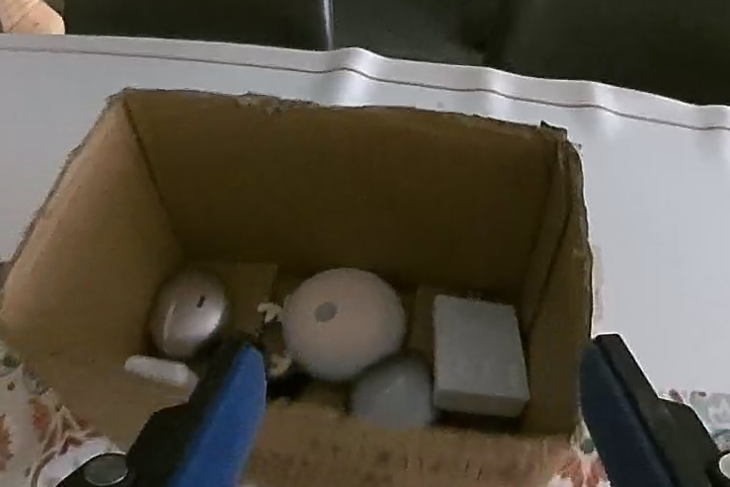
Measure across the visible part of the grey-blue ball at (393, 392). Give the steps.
Physical size ≈ 4.4 cm
Opposite edges: (350, 397), (432, 388)
Apparent size = √((432 − 350)² + (397 − 388)²) = 82 px
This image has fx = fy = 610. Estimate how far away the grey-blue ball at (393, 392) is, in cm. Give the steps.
Distance from the camera = focal length × physical size / apparent size = 610 × 4.4 / 82 = 32.7 cm
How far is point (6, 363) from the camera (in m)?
0.341
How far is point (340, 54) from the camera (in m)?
0.570
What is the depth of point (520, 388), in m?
0.299
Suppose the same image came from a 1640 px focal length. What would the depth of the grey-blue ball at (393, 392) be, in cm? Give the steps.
Distance from the camera = focal length × physical size / apparent size = 1640 × 4.4 / 82 = 88.0 cm
